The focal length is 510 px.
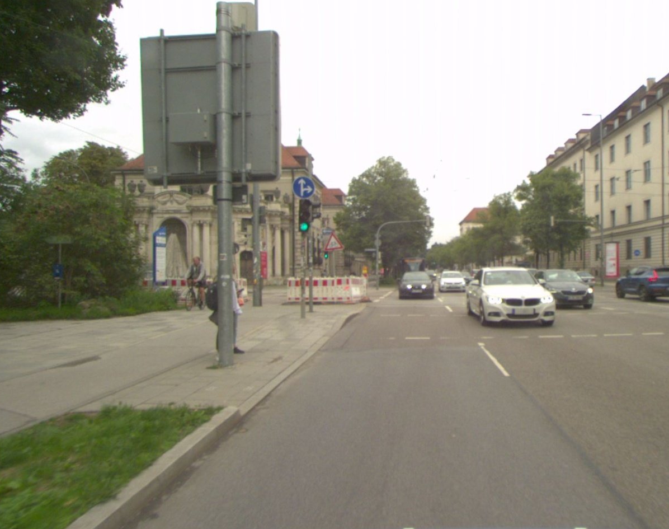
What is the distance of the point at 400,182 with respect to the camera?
4971 centimetres

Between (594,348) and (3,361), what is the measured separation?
10.4 metres

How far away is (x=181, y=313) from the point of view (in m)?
17.7

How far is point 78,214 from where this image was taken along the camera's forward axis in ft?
51.6

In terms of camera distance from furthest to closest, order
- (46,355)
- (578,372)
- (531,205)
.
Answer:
(531,205)
(46,355)
(578,372)

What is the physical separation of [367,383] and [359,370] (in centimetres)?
99

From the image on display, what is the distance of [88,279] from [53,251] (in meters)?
1.43

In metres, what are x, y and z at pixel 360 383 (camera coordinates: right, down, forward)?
(0.43, 1.72, 7.33)

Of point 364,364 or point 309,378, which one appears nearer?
point 309,378

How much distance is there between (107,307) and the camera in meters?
16.0

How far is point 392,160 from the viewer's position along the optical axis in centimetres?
5224

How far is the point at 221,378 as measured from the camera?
7.95 metres

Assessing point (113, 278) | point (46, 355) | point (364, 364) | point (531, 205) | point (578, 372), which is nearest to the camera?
point (578, 372)

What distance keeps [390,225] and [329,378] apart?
42443mm

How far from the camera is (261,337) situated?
39.4 ft

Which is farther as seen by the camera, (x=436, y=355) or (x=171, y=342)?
(x=171, y=342)

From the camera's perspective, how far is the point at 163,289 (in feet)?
64.1

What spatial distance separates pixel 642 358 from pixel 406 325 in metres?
6.68

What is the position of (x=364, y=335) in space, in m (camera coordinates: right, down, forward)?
(0.82, 1.68, 11.95)

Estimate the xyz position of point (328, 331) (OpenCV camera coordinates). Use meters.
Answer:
(-0.05, 1.64, 12.56)

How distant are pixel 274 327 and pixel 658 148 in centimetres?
5122

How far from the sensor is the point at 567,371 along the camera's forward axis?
7148mm

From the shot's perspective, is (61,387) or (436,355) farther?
(436,355)
